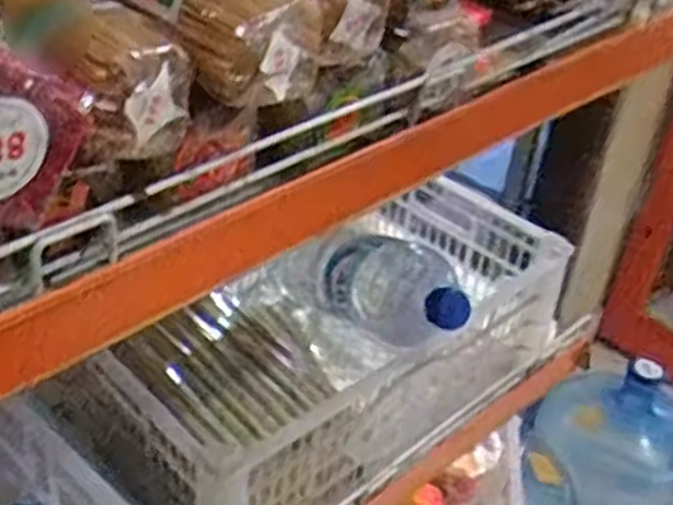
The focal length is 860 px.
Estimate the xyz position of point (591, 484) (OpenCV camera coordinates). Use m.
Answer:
(0.385, 0.352, 1.355)

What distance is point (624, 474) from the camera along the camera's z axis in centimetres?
138.5

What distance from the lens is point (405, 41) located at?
1.541 ft

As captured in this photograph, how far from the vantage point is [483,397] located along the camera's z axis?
0.784 metres

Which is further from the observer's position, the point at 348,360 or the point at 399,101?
the point at 348,360

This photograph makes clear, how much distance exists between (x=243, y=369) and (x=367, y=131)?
0.275 meters

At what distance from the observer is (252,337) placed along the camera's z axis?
0.704 meters

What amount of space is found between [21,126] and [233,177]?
0.141 meters

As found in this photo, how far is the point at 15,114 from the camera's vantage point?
0.956 ft

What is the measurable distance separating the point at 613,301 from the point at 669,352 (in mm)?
204

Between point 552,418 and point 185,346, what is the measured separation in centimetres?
82.4

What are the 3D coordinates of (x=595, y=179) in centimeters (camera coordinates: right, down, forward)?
(56.6, -16.2, 192.5)

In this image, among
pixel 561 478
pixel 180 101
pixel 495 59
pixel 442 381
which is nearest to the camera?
pixel 180 101

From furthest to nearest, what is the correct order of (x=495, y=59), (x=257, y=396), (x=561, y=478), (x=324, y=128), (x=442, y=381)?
(x=561, y=478)
(x=442, y=381)
(x=257, y=396)
(x=495, y=59)
(x=324, y=128)

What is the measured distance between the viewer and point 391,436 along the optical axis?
2.494ft

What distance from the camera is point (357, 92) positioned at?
0.460 m

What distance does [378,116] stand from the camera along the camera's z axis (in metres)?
0.472

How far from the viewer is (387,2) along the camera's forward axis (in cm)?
42.5

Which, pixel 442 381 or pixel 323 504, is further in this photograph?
pixel 442 381

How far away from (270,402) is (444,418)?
196mm

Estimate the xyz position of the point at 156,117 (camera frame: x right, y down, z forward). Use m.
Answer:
(-0.073, -0.055, 0.345)

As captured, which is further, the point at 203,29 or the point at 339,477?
the point at 339,477

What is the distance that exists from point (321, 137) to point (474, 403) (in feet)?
1.330
